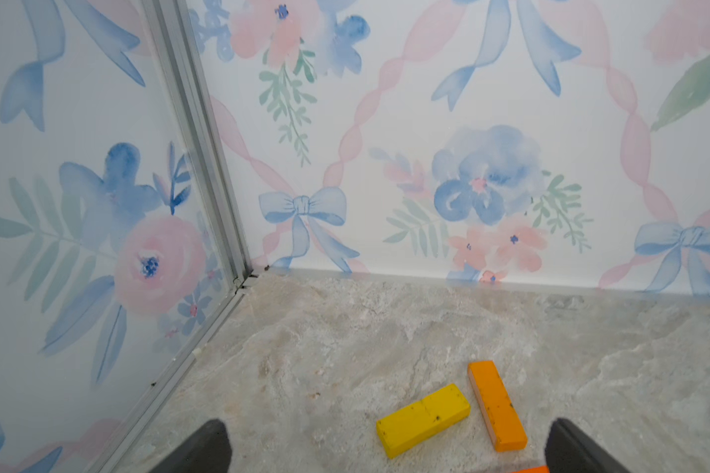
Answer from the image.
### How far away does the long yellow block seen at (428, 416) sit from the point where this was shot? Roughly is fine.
13 inches

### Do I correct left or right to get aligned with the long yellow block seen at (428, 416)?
Right

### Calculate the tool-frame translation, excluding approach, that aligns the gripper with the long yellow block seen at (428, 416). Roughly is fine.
Right: 1 inch, down: 8 inches

